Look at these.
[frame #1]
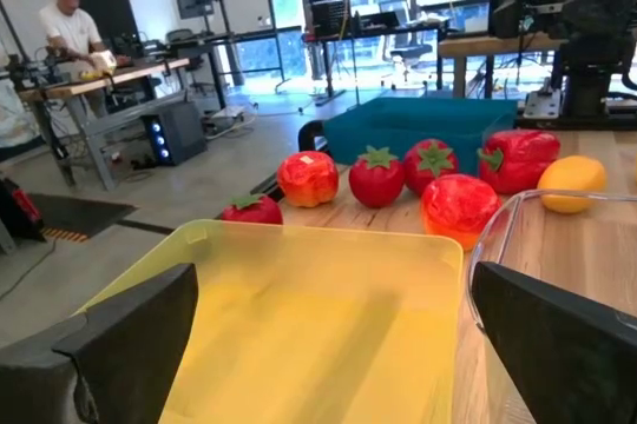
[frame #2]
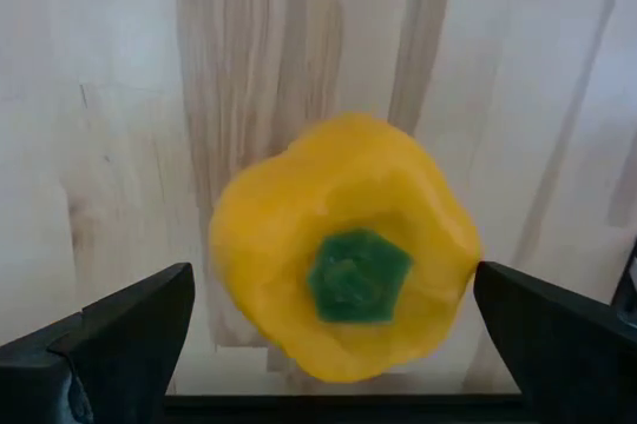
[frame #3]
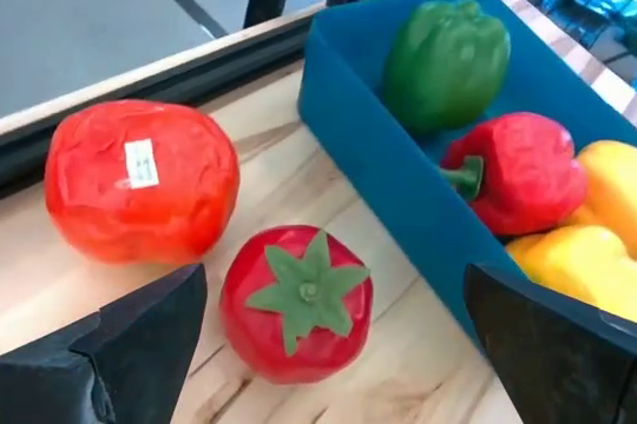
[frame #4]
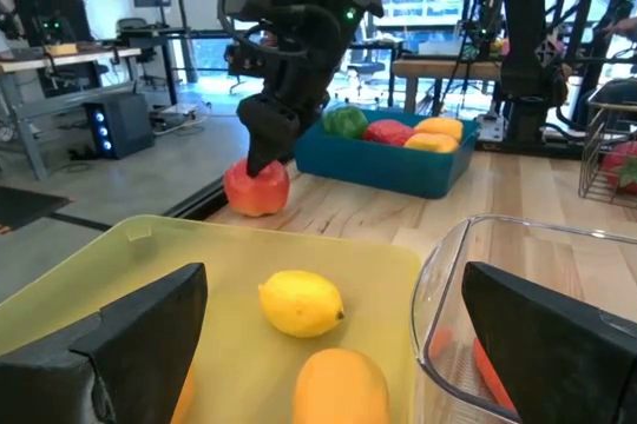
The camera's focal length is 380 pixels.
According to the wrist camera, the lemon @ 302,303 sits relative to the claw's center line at 9.7 centimetres down.
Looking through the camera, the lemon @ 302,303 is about 27.3 centimetres away.
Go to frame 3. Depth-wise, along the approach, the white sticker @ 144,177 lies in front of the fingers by 4.7 centimetres.
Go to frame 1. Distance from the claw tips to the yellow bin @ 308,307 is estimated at 23.7 centimetres.
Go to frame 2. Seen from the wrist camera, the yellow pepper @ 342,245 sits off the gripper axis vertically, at 1.0 centimetres up.
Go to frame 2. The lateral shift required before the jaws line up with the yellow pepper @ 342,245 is 0.2 centimetres right.
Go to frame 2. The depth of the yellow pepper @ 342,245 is 10.8 centimetres.
